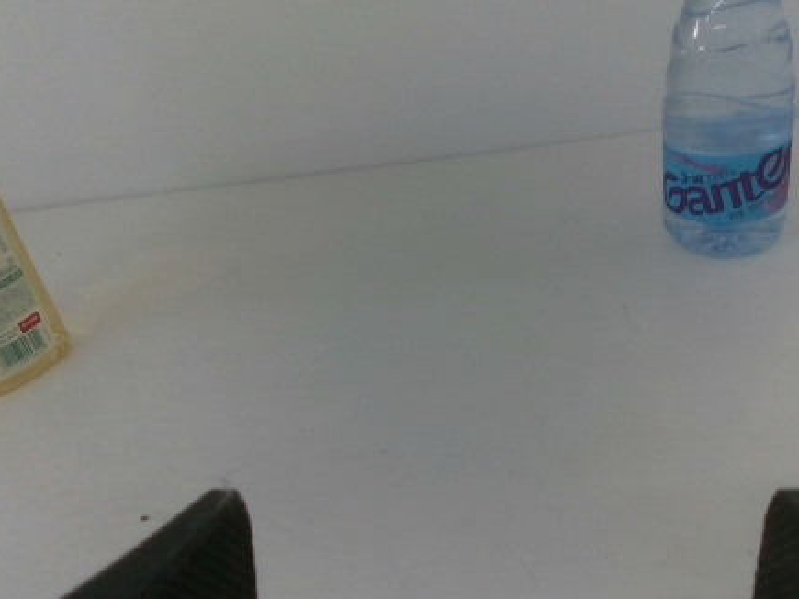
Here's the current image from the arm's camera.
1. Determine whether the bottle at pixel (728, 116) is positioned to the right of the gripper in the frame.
Yes.
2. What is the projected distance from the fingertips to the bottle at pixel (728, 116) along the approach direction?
0.326 meters.
